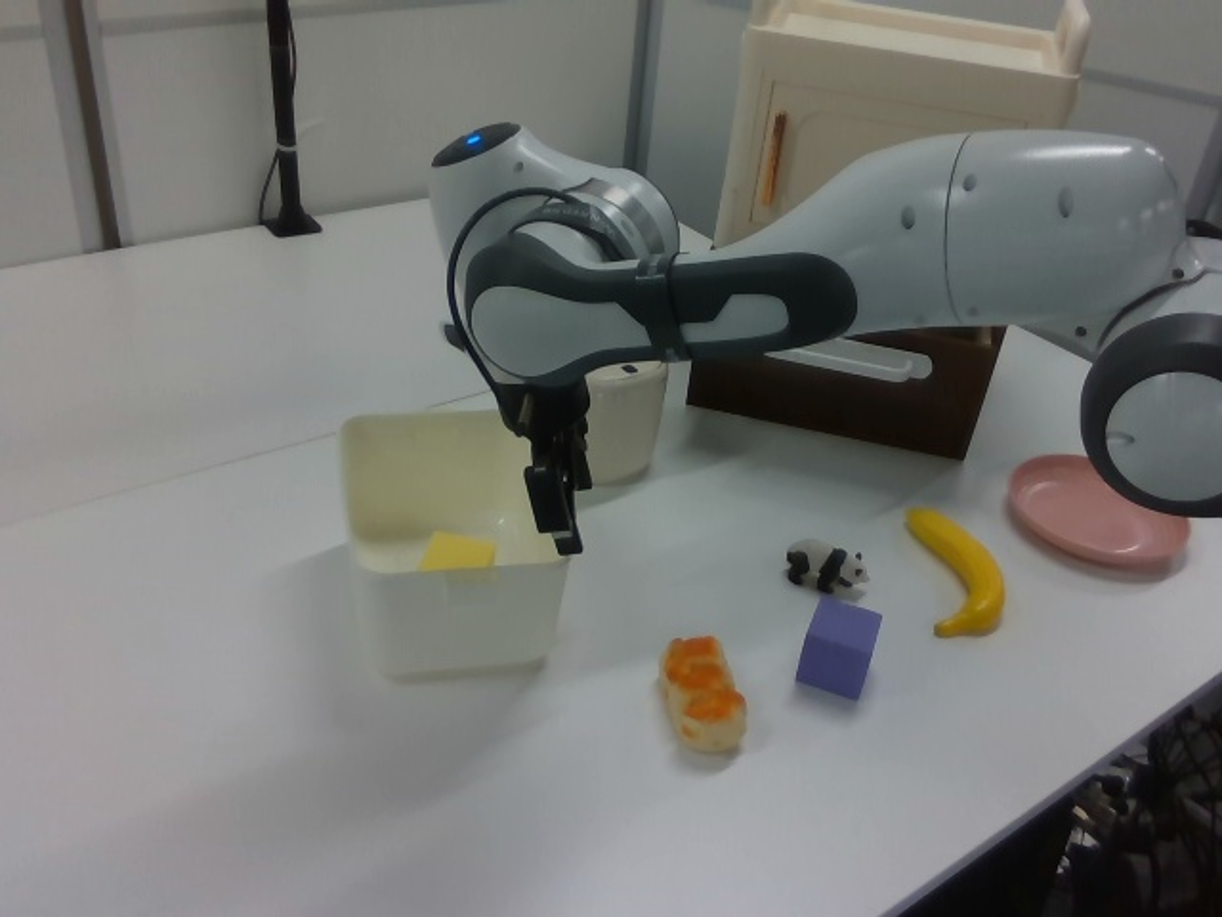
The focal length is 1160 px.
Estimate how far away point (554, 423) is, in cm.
91.6
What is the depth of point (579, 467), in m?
1.040
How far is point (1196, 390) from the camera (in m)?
0.551
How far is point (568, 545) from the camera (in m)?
0.963
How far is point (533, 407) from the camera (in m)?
0.907
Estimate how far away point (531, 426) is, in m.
0.919
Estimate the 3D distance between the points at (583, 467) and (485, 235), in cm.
28.4
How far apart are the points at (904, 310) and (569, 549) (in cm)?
39.3
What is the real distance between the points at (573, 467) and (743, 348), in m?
0.290
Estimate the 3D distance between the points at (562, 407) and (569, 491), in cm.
7.5
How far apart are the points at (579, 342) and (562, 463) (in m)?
0.231
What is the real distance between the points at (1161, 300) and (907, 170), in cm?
15.1
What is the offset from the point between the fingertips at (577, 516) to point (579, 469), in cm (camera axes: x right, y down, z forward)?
0.1, -4.2, 2.3
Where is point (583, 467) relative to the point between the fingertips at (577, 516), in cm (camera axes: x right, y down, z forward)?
0.5, -4.3, 2.1
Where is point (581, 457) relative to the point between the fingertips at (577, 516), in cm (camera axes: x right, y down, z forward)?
0.3, -5.2, 1.5
